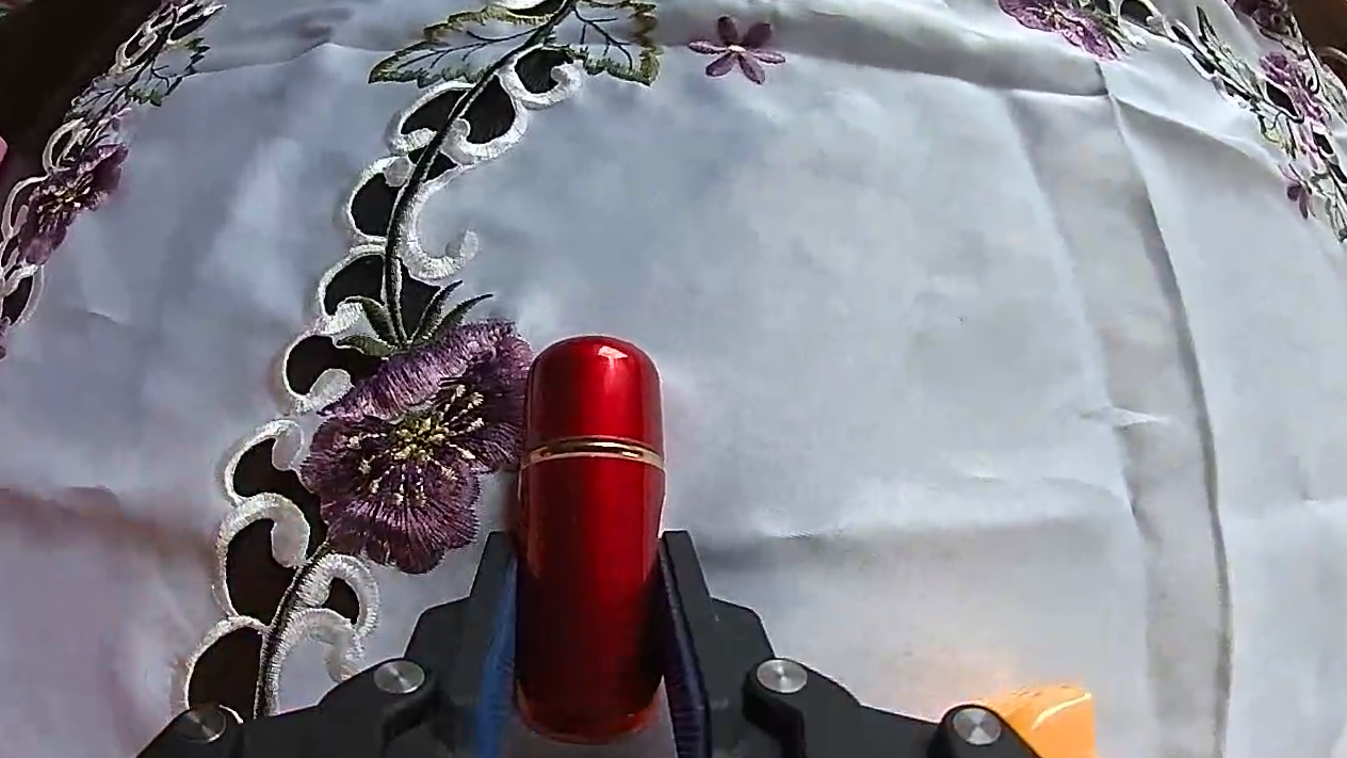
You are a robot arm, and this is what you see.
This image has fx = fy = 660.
the red lipstick-like tube located at (593, 497) depth estimate = 10.4 cm
the red lipstick-like tube located at (593, 497) width = 2.5 cm
